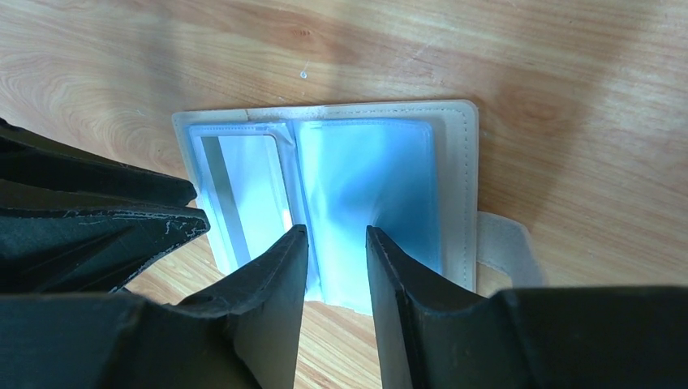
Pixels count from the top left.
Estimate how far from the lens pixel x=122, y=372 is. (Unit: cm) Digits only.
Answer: 3.2
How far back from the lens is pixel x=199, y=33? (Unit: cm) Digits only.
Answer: 16.2
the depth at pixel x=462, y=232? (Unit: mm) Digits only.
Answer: 131
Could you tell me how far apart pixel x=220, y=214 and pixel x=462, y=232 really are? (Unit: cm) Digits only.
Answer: 13.5
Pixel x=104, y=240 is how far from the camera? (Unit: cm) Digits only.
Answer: 14.3
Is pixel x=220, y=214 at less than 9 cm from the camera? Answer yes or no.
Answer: no
